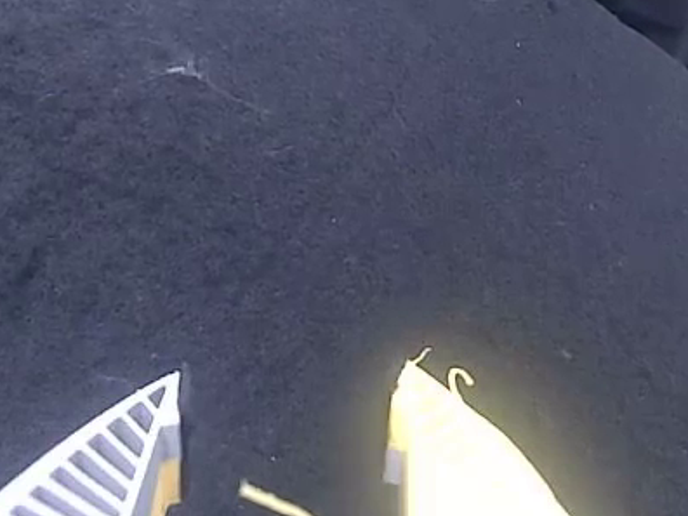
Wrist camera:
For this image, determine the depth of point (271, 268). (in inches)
Estimated at 9.6 inches.
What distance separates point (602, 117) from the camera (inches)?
That's 14.2 inches.
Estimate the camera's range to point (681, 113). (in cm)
About 38.8 centimeters from the camera.
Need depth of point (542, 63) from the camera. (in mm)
That's 365 millimeters.
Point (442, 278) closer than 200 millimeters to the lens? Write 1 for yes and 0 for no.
0
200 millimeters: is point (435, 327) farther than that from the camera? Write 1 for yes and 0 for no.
1
